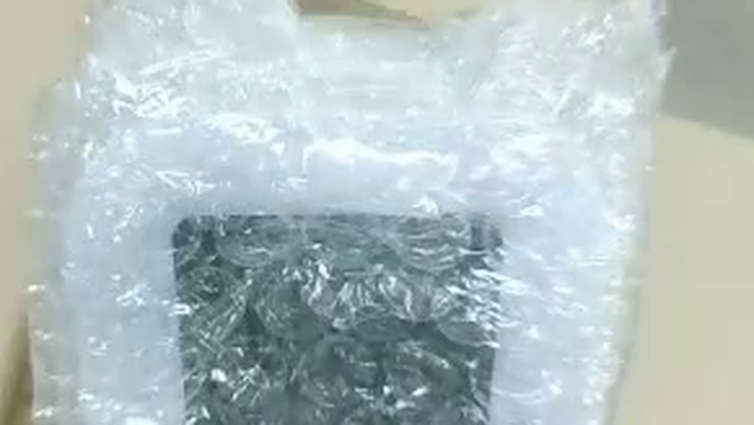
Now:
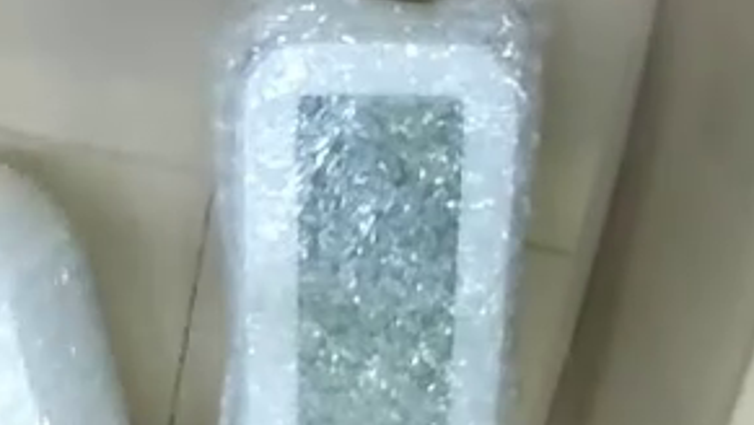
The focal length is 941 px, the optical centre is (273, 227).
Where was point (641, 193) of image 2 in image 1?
hidden
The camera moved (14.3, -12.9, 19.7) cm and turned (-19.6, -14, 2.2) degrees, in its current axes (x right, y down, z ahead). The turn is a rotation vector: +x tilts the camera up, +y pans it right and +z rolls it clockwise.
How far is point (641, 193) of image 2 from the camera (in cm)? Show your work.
Match in image 1: hidden, so can't triangulate
Estimated depth ≈ 26.3 cm
